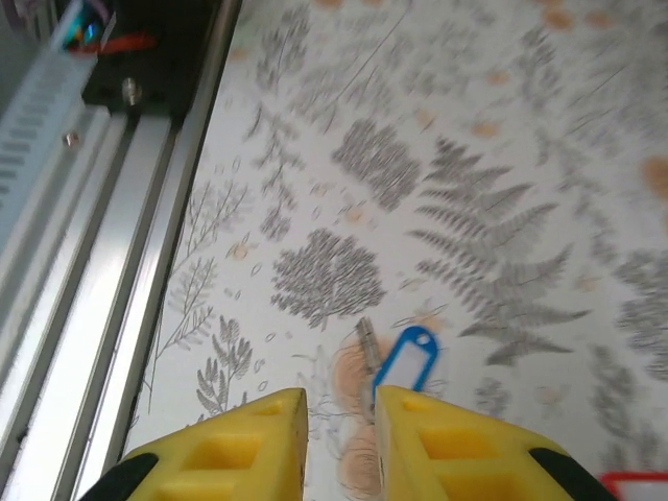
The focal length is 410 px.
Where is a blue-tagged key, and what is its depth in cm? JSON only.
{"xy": [406, 359], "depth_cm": 21.1}
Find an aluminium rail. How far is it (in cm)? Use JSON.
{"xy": [115, 198], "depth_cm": 24.8}
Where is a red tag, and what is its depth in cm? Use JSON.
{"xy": [638, 482], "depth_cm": 19.2}
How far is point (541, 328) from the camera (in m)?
0.225
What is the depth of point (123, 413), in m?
0.193
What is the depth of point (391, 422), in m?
0.072
